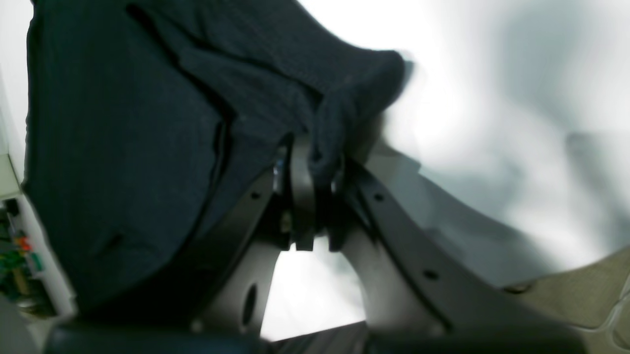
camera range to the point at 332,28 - 4.8 in
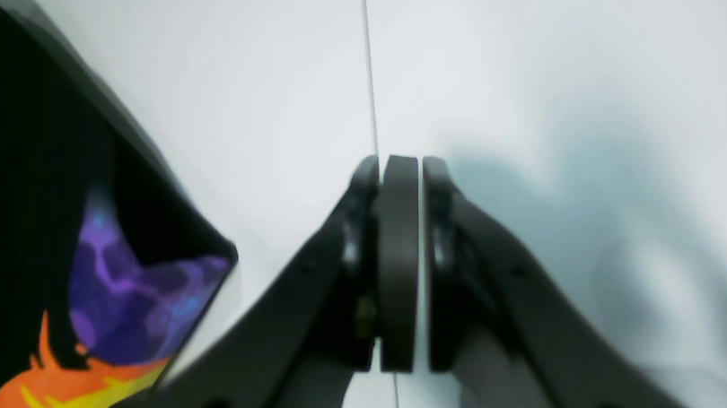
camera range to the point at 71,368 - 9.2 in
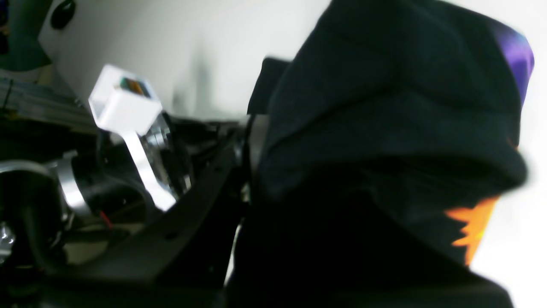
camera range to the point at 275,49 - 11.2 in
